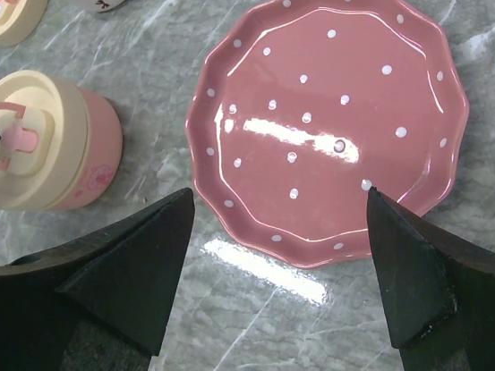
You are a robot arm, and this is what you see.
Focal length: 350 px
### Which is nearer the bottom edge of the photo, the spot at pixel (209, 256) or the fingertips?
The spot at pixel (209, 256) is closer to the bottom edge than the fingertips.

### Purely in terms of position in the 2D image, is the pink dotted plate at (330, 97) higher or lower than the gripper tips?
The pink dotted plate at (330, 97) is higher in the 2D image.

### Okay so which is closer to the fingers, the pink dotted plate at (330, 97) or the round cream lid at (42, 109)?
Of the round cream lid at (42, 109) and the pink dotted plate, the fingertips are closer to the pink dotted plate.

